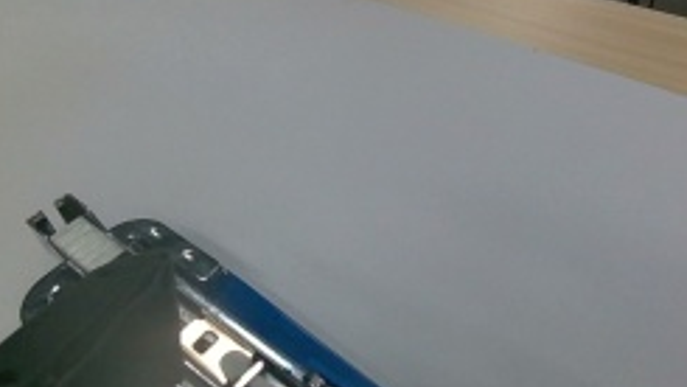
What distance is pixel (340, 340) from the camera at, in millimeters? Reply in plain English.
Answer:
The range from the camera to pixel (340, 340) is 188 millimeters.
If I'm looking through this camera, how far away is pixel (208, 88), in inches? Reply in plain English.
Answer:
From where the picture was taken, pixel (208, 88) is about 11.8 inches away.
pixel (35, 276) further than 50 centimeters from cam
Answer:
no
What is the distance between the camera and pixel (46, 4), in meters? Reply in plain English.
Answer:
In camera coordinates, pixel (46, 4) has a depth of 0.391 meters.
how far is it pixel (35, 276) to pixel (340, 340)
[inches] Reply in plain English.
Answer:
The distance from pixel (35, 276) to pixel (340, 340) is 4.6 inches.
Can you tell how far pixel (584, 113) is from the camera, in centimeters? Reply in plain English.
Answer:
The range from the camera to pixel (584, 113) is 25.1 centimeters.
